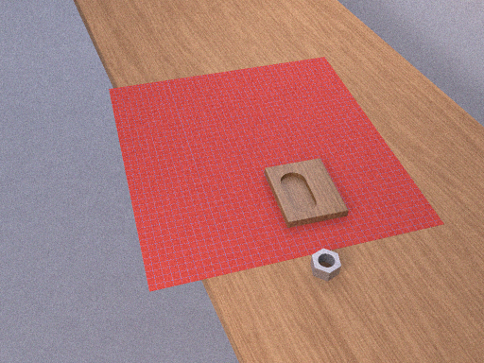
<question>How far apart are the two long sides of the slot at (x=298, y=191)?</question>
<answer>36 mm</answer>
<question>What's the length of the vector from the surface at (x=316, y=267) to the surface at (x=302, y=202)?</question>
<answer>116 mm</answer>
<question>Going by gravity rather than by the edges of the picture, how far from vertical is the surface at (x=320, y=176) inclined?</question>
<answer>90°</answer>
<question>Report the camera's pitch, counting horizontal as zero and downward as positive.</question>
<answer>45°</answer>
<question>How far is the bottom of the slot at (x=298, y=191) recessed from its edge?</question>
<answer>8 mm</answer>
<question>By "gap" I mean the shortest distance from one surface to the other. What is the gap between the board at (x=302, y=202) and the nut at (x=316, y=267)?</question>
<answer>54 mm</answer>
